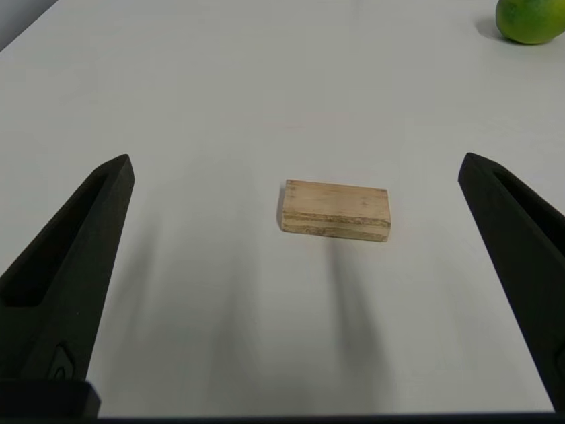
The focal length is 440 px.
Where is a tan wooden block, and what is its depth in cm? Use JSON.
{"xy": [335, 210], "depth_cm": 24.1}
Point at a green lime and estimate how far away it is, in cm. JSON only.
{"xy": [539, 7], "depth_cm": 43.0}
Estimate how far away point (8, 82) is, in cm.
36.5
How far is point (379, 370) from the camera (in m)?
0.189
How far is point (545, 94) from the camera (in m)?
0.383
